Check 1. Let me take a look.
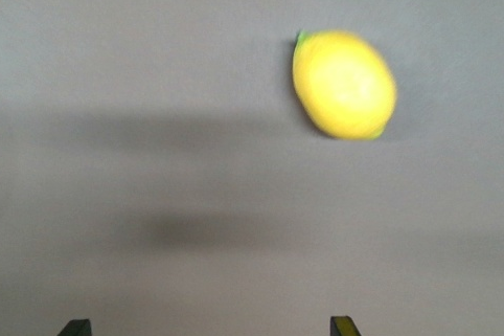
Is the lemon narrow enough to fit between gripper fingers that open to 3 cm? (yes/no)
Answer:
no
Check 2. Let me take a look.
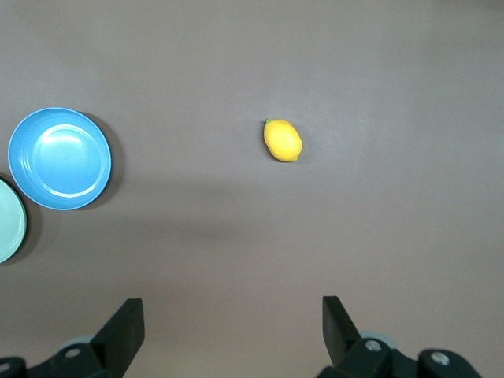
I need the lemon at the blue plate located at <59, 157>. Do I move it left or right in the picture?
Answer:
left
